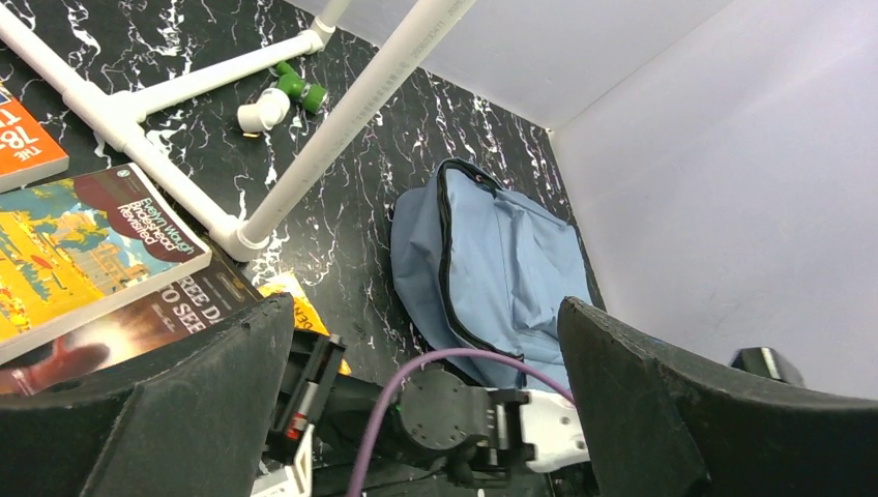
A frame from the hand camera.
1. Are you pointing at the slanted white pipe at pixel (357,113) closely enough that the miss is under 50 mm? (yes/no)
no
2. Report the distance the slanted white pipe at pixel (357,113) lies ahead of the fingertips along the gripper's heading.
The slanted white pipe at pixel (357,113): 20.4 cm.
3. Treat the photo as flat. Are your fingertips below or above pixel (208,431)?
The fingertips appear above pixel (208,431) in the photo.
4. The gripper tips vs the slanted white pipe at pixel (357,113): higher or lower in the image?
In the image, the gripper tips appear lower than the slanted white pipe at pixel (357,113).
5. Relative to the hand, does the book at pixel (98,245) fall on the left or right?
Left, no doubt.
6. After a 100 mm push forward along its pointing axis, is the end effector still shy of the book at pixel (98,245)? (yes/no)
yes
